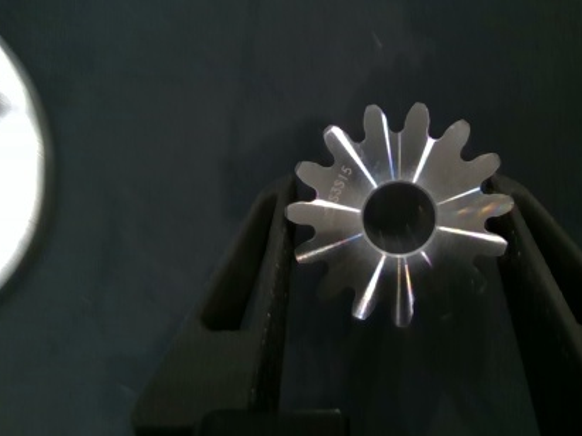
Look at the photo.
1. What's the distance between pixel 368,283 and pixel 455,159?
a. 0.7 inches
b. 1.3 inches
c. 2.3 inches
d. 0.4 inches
b. 1.3 inches
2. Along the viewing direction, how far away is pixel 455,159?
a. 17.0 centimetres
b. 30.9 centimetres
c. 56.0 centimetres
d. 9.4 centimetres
d. 9.4 centimetres
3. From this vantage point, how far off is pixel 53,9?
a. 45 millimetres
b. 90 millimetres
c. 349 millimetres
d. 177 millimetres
d. 177 millimetres
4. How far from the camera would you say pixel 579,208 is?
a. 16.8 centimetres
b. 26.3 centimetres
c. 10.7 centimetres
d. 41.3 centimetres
a. 16.8 centimetres
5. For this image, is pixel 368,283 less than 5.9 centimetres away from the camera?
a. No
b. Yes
a. No
